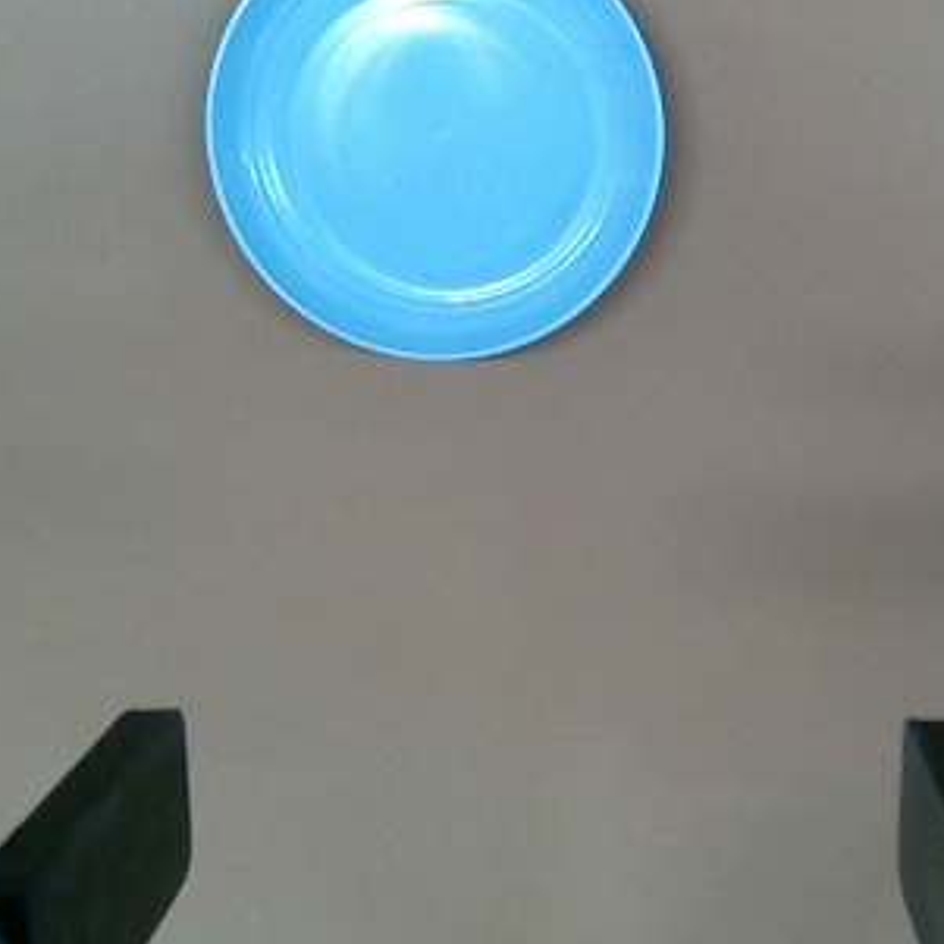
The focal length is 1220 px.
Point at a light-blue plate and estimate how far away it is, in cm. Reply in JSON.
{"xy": [434, 98], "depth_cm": 53.9}
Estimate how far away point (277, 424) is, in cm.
57.3
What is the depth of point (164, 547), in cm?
58.4
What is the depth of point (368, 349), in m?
0.566
